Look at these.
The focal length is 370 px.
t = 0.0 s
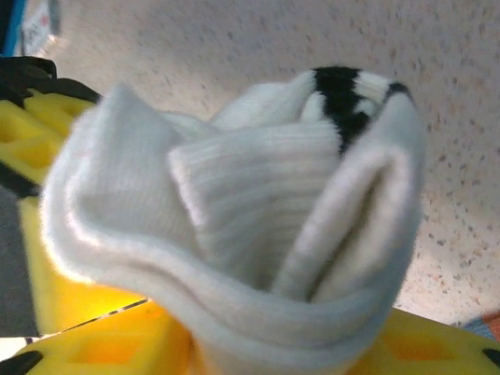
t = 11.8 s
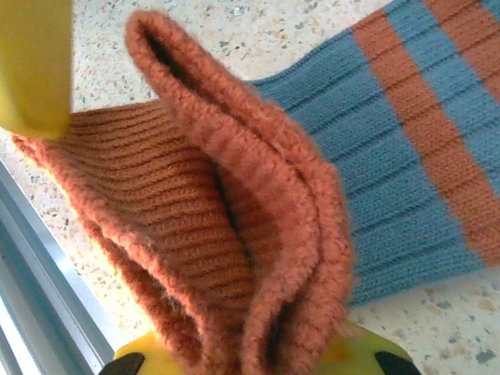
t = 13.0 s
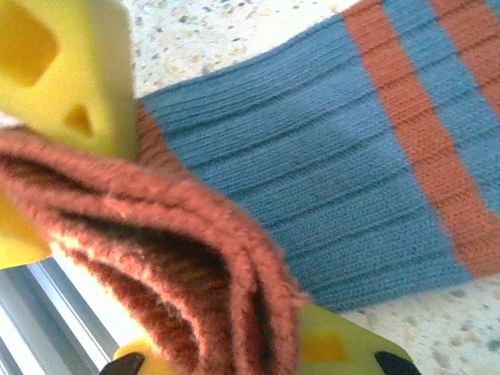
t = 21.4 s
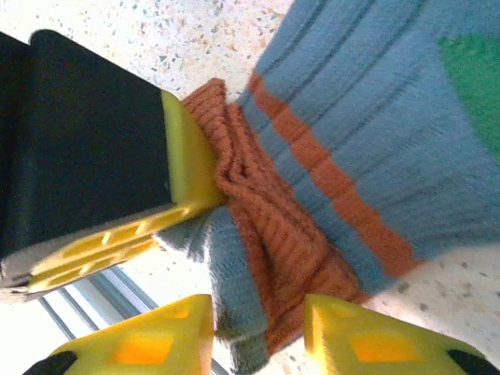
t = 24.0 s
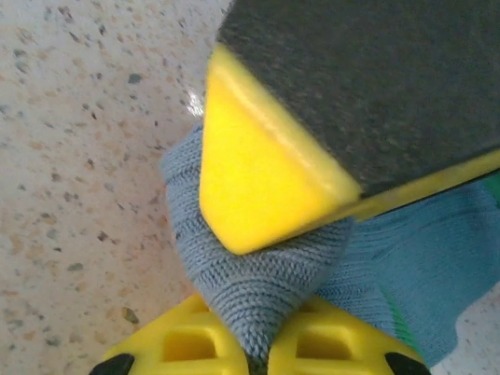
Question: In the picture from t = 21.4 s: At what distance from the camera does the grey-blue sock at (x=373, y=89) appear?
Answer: about 3.8 in

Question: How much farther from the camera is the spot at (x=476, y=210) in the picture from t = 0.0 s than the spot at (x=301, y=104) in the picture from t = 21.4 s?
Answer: 1.8 in

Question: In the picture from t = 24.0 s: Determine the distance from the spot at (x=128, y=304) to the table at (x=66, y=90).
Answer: about 2.5 in

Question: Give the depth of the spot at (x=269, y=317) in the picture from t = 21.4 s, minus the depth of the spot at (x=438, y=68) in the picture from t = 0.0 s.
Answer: -2.3 in

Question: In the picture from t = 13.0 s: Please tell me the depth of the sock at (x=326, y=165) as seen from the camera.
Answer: about 3.8 in

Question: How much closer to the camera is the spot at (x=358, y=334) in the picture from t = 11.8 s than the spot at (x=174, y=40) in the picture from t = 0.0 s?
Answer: 8.5 in

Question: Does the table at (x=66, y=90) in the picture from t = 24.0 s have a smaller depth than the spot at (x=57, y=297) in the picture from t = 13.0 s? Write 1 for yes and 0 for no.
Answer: 1

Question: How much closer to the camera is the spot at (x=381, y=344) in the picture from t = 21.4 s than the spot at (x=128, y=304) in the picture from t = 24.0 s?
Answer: 1.1 in

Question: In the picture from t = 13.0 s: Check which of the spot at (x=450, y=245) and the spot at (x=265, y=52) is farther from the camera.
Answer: the spot at (x=265, y=52)

